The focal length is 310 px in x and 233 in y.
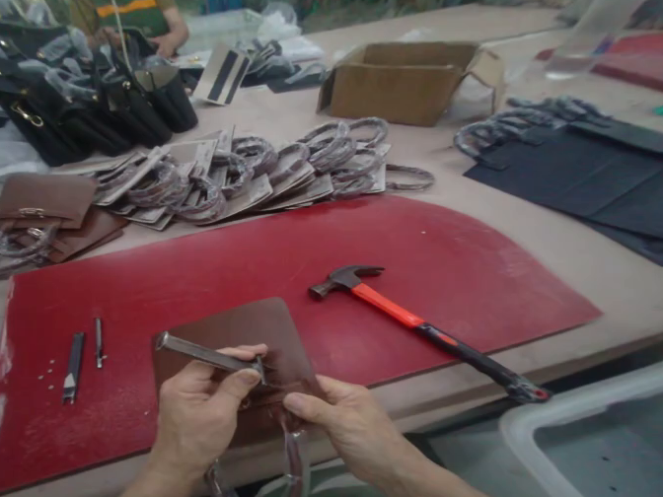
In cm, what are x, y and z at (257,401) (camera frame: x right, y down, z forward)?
(-6.8, 19.5, 27.0)

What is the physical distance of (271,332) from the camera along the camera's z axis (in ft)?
1.07

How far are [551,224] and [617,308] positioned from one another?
0.616 feet

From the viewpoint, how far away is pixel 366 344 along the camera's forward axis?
1.268 ft

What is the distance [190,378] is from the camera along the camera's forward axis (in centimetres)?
22.2

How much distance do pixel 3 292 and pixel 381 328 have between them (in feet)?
1.93

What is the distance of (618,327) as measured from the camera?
0.47 m

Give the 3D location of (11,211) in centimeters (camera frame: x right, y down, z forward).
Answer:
(-58.6, -10.1, 46.4)

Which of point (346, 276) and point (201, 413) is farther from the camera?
point (346, 276)

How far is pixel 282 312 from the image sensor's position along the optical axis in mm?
341

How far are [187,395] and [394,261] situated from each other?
1.196 ft

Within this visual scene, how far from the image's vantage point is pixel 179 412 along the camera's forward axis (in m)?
0.20

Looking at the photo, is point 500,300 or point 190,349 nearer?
point 190,349

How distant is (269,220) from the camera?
0.56 metres

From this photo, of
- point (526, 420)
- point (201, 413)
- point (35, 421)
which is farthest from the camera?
point (526, 420)

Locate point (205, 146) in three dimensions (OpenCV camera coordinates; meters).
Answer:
(-0.246, -0.261, 0.604)

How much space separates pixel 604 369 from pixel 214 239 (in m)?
0.63

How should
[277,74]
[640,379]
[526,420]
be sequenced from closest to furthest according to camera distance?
[526,420] → [640,379] → [277,74]

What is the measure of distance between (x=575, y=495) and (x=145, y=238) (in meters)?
0.70

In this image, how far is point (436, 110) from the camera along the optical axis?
84.1 cm

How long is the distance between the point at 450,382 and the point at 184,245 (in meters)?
0.44

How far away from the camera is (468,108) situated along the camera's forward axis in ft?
3.19

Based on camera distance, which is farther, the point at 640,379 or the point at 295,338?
the point at 640,379
